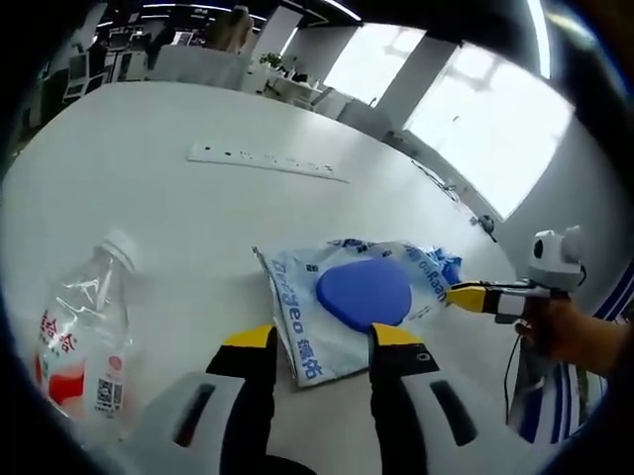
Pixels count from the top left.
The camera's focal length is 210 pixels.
Find the depth of point (338, 87).
Answer: 330.6 cm.
the depth at point (223, 170)?
Answer: 24.0 cm.
I need to know: is point (303, 357) nearer the camera than point (426, 194) is?
Answer: Yes.
Point (426, 194) is how far from point (374, 117)?
Answer: 151.4 cm.
From the camera, how far is point (316, 169)?
Answer: 36.7 cm.
I need to know if point (374, 117) is closer than 97 cm to the camera.
Answer: No.
Estimate the distance that separates point (223, 170) and point (338, 87).
Answer: 416.7 cm.
